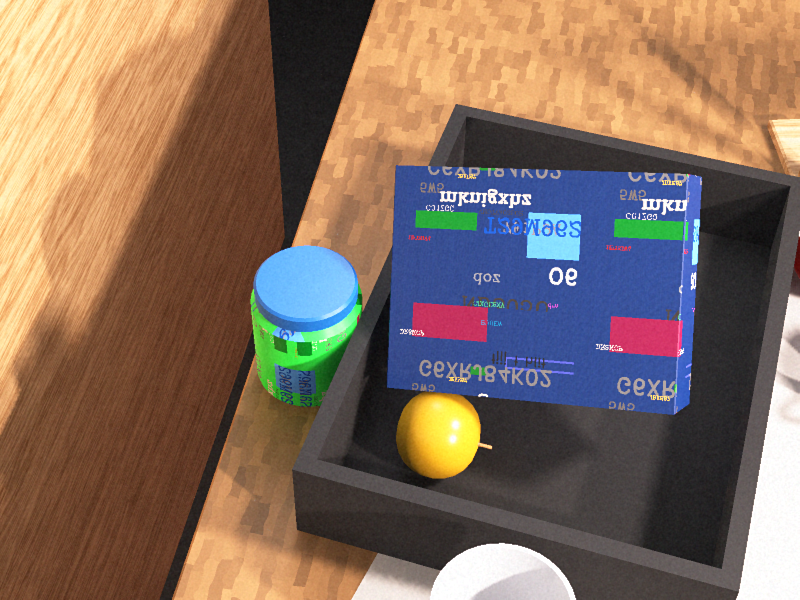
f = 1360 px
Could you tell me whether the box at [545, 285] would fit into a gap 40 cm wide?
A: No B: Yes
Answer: B
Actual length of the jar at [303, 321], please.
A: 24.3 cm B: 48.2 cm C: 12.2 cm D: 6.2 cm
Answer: C
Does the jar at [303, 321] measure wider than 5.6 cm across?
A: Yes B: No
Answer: A
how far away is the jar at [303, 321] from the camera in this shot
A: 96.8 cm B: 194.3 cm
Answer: A
